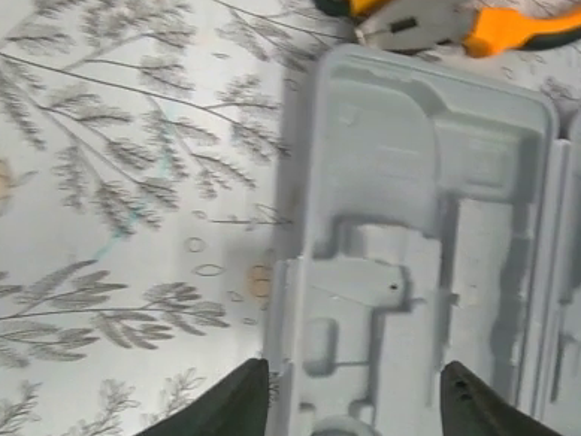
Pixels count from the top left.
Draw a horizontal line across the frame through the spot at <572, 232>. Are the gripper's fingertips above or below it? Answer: Below.
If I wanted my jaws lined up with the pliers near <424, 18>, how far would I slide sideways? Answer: Right: 2.8 centimeters.
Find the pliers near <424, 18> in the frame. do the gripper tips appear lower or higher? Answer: Lower.
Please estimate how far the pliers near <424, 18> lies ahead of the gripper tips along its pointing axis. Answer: 15.7 centimeters.
